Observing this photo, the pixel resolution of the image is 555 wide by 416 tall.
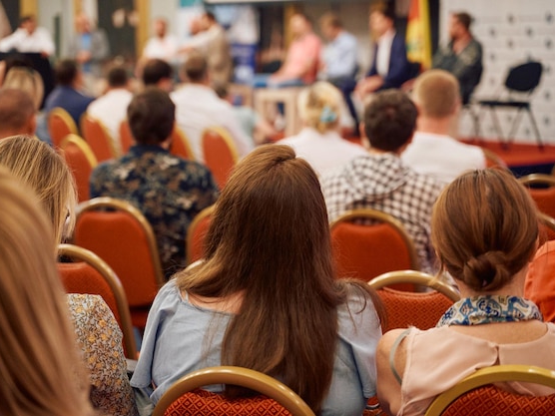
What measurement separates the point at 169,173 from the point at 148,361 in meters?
1.98

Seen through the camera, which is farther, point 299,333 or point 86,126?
point 86,126

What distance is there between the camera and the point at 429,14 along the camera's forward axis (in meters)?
10.4

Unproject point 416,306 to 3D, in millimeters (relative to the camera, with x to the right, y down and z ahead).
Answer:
(351, 249, 2223)

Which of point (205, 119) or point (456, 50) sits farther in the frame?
point (456, 50)

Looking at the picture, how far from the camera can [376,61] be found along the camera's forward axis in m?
9.98

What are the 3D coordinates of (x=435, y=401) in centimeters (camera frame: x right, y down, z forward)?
(27, 33, 152)

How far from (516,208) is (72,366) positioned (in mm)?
995

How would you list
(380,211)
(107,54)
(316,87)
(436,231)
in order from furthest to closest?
1. (107,54)
2. (316,87)
3. (380,211)
4. (436,231)

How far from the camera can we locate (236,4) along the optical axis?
13.1 metres

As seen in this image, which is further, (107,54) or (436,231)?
(107,54)

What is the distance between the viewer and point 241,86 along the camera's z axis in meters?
12.5

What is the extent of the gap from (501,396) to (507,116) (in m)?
8.42

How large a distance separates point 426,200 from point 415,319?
1.10 metres

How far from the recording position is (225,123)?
6402 millimetres

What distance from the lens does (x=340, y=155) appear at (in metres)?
4.61

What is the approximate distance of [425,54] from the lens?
1040 centimetres

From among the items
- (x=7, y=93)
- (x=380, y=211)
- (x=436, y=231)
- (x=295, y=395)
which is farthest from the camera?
(x=7, y=93)

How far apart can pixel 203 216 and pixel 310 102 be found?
5.14 ft

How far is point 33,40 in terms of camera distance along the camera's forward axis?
12216mm

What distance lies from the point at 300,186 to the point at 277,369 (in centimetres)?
37

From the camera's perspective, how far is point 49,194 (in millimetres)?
1950

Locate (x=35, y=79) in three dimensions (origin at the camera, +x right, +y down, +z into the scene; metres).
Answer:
(-1.55, -0.83, 5.63)
